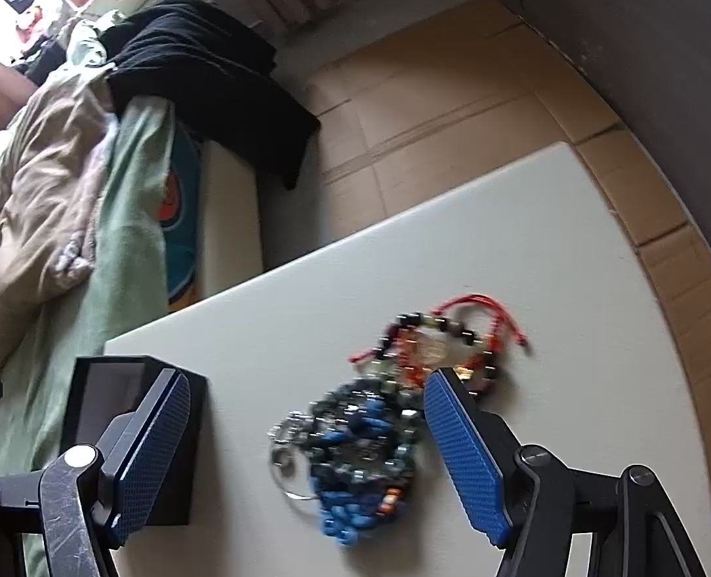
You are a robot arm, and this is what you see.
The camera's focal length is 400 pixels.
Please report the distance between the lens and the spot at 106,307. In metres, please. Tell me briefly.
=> Around 0.40 m.
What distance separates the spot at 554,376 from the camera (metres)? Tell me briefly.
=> 0.18 m from the camera.
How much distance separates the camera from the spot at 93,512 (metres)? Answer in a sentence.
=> The depth is 0.06 m.
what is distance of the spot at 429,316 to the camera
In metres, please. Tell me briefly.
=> Estimated at 0.21 m.
